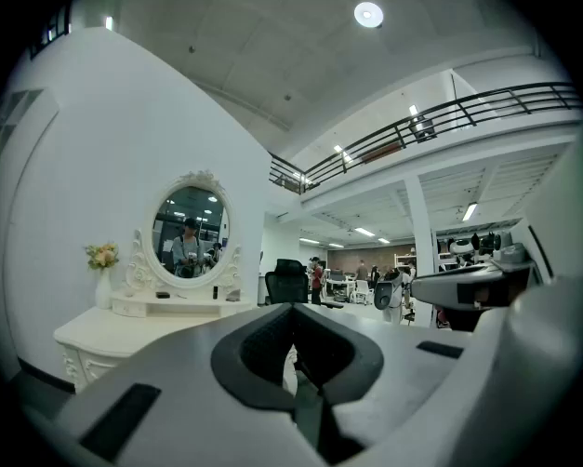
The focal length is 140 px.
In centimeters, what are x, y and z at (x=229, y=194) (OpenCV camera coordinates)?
(-41.6, -25.9, 88.1)

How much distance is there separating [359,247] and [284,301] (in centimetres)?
500.1

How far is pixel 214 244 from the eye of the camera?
0.801 m

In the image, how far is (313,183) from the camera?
12.062ft

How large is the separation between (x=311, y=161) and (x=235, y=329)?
5.005 metres

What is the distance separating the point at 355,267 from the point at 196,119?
5.962 metres

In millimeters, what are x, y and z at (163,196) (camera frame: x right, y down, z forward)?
(-702, -203, 601)

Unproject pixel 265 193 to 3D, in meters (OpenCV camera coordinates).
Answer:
(-0.209, -0.326, 1.099)

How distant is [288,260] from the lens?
1.517 m

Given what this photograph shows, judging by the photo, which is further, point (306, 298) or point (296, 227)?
point (296, 227)

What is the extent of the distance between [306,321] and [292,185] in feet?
12.007

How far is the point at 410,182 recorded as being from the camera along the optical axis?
1.630m

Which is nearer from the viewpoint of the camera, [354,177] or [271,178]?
[354,177]

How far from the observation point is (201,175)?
731 mm

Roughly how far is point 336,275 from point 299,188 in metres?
3.296

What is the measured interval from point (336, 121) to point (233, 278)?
439.9 centimetres

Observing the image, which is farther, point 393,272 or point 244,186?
point 393,272

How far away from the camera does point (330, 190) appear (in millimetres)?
2833

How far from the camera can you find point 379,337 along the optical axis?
2.11 inches

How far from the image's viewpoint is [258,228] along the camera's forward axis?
3.337ft

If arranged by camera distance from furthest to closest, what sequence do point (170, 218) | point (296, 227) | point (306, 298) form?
point (296, 227) → point (306, 298) → point (170, 218)

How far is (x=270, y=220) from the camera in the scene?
4.107 meters

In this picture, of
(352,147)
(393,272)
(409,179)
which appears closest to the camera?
(409,179)
